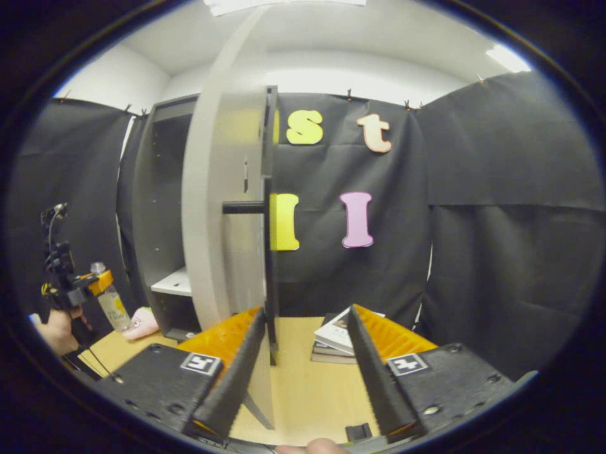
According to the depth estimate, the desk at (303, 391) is 413 millimeters from the camera.
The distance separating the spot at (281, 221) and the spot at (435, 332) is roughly 1124 millimeters.
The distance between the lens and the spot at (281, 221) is 925 millimeters.
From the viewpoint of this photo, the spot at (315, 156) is 941 millimeters away.
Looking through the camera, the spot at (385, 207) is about 969 millimeters away.
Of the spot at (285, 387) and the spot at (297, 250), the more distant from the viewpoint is the spot at (297, 250).
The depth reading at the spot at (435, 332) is 875 millimeters.
